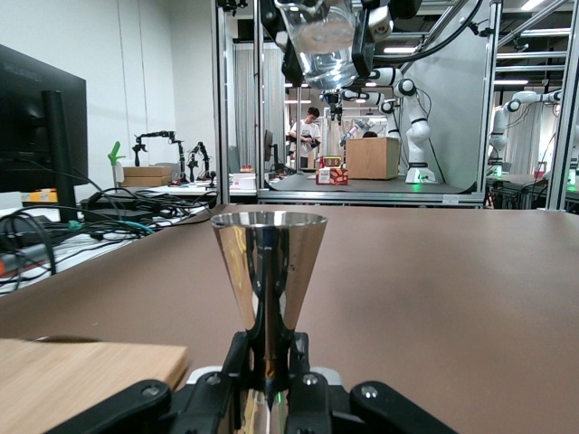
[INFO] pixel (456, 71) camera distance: 2.2 m
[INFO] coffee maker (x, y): not found
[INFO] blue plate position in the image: can't see any blue plate
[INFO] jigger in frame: yes
